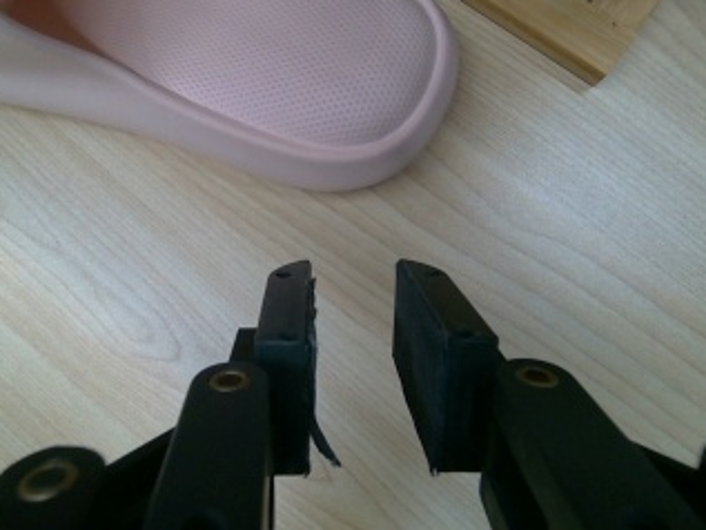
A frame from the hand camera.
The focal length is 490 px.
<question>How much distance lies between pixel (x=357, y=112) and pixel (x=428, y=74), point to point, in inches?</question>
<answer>~1.1in</answer>
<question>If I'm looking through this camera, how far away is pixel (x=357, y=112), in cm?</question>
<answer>16.5cm from the camera.</answer>
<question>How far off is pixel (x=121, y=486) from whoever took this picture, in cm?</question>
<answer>About 6.1cm from the camera.</answer>
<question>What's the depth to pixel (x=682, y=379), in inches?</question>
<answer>Depth: 7.5in.</answer>
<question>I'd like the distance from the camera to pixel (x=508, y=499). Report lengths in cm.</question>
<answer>7.0cm.</answer>
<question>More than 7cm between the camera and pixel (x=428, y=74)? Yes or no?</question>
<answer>yes</answer>
